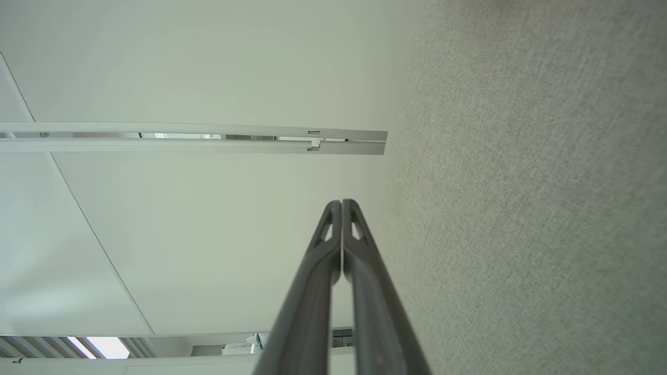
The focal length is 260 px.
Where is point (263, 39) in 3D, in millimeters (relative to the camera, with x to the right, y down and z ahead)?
(-161, -357, 618)

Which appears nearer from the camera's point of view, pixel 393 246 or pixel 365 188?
pixel 393 246

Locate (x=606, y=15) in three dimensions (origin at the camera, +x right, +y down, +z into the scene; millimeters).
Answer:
(126, -78, 106)

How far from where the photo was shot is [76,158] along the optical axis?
2.429ft

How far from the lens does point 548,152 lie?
0.137 m

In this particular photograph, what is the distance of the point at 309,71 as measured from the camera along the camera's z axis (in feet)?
2.159

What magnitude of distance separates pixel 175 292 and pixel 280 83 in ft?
3.163

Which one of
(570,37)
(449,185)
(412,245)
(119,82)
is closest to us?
(570,37)

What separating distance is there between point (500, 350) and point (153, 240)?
1.064 m

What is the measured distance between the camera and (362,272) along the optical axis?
2.70 inches

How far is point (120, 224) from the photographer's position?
0.871 m

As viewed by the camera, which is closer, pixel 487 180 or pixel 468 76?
pixel 487 180

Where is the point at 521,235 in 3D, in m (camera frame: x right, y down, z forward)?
(0.118, 0.030, 0.154)

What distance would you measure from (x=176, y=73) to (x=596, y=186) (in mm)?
796

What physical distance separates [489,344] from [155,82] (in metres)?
0.834

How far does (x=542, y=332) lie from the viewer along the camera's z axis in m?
0.142

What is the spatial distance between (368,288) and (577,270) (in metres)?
0.130

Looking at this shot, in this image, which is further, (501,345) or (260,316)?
(260,316)

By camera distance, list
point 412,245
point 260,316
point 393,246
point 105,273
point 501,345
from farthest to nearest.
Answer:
point 260,316 > point 105,273 > point 393,246 > point 412,245 > point 501,345

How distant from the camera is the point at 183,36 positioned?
60.4 cm

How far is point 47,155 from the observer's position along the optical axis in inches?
28.13

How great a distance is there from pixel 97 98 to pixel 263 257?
27.98 inches

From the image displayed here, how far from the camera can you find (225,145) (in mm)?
753
